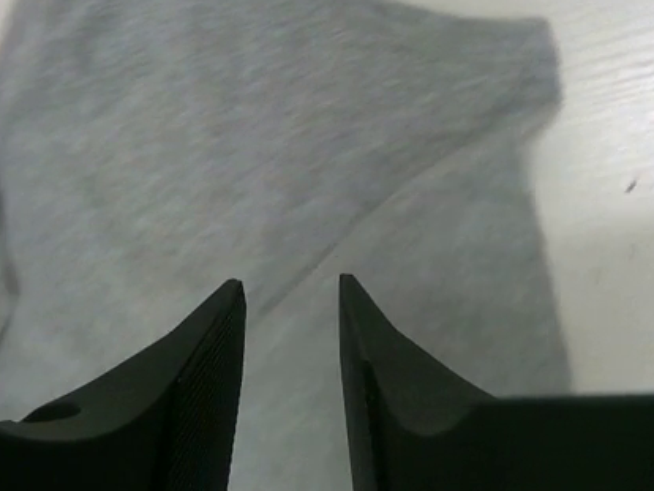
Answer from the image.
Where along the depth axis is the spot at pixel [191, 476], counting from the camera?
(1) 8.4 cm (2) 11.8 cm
1
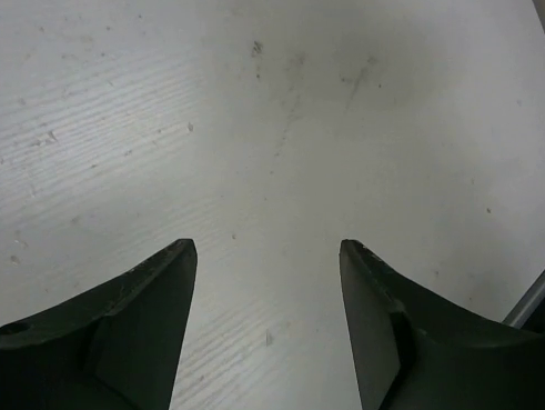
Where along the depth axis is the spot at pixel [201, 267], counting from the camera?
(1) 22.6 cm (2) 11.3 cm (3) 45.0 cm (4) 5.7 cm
1
